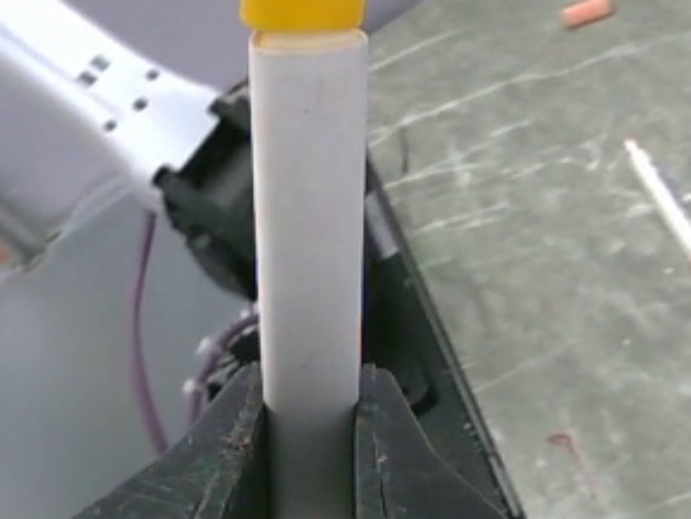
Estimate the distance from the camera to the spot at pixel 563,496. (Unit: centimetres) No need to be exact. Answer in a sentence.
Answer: In camera coordinates, the spot at pixel 563,496 has a depth of 43 cm.
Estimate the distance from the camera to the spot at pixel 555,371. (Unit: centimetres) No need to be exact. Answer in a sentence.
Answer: In camera coordinates, the spot at pixel 555,371 has a depth of 47 cm.
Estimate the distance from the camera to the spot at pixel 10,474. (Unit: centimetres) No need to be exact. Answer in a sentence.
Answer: In camera coordinates, the spot at pixel 10,474 has a depth of 65 cm.
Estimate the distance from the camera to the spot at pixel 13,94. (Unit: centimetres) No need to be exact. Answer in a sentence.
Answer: In camera coordinates, the spot at pixel 13,94 has a depth of 75 cm.
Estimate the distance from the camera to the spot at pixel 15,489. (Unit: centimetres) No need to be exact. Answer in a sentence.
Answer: In camera coordinates, the spot at pixel 15,489 has a depth of 64 cm.
